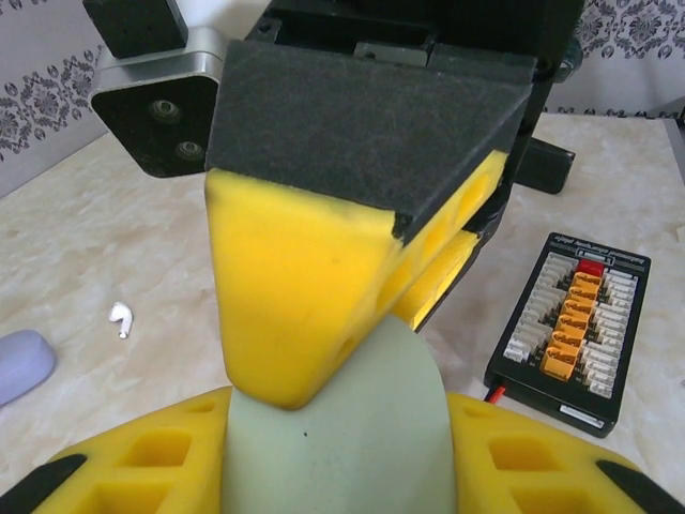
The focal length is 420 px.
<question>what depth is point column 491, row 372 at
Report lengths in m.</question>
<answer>0.244</answer>
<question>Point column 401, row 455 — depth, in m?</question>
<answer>0.072</answer>
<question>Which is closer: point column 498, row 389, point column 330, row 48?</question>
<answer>point column 330, row 48</answer>
